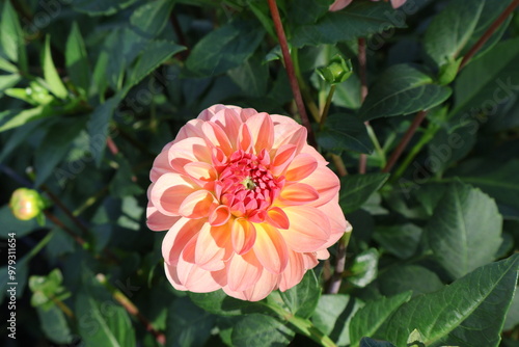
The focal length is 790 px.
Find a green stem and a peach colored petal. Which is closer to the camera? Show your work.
Green stem: at (416, 150), depth: about 49.5 cm
Peach colored petal: at (257, 288), depth: about 35.0 cm
Depths: 35.0 < 49.5
Answer: peach colored petal
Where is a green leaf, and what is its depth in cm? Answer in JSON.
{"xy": [464, 230], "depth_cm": 43.0}
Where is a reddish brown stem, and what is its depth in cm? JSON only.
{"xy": [405, 140], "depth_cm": 45.0}
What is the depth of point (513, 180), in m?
0.503
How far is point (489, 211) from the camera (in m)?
0.433
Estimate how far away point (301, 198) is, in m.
0.350
